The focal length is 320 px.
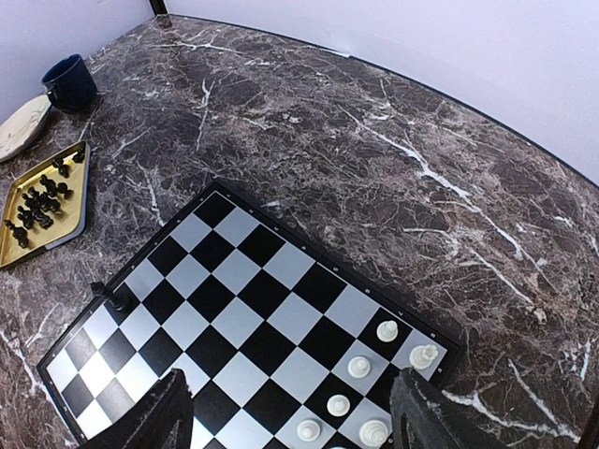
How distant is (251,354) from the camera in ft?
0.748

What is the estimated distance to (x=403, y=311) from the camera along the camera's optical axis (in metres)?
0.233

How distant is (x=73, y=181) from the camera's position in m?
0.382

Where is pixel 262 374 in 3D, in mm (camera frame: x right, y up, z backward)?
(-21, -110, -219)

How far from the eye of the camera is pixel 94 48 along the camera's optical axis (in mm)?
667

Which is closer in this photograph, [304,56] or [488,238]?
[488,238]

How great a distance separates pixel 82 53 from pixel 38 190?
51.4 cm

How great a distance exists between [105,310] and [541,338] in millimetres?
399

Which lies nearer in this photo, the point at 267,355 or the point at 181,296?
the point at 267,355

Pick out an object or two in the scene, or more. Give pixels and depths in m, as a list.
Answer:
- blue mug [70, 83]: 0.434 m

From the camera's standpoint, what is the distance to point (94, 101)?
49.3cm

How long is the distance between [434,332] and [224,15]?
0.725m

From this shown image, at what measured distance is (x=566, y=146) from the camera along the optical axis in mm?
312

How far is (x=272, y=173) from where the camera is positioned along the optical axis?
1.119 feet

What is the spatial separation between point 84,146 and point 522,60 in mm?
610

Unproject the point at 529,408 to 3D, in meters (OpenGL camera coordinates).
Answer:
(0.198, -0.152, -0.185)

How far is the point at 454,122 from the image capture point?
35.6 centimetres
